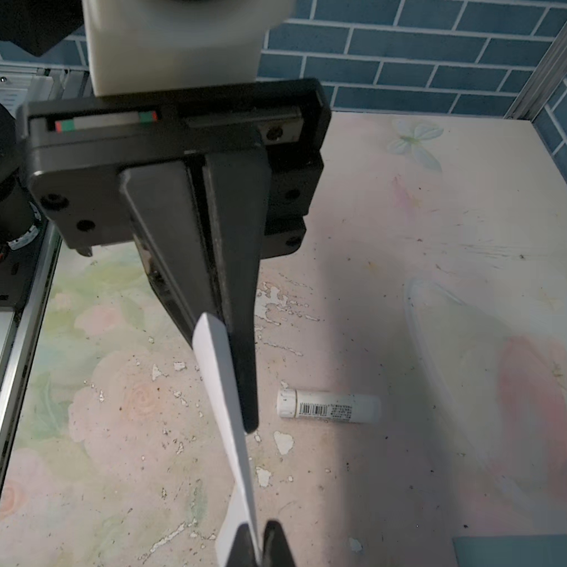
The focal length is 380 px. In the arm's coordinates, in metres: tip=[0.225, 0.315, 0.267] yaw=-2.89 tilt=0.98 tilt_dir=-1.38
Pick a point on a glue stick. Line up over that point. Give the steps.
Glue stick: at (328, 406)
Going straight down, the gripper lands at: (219, 549)
Gap right in the image ~ 0.097 m
Gap up in the image ~ 0.109 m
Image right, in the arm's axes = (cos(yaw), sin(yaw)) = (cos(-2.89), sin(-2.89)) = (-0.969, -0.249)
Image up, in the arm's axes = (-sin(yaw), cos(yaw)) = (0.249, -0.969)
Move = gap right * image right + gap up * image up = 0.097 * (-0.969, -0.249) + 0.109 * (0.249, -0.969) = (-0.067, -0.130) m
New position = tip + move = (0.225, 0.315) + (-0.067, -0.130) = (0.158, 0.185) m
Length of the move = sqrt((-0.067)**2 + (-0.130)**2) = 0.146 m
Lined up to begin with (within 0.02 m)? 0.146 >= 0.02, so no
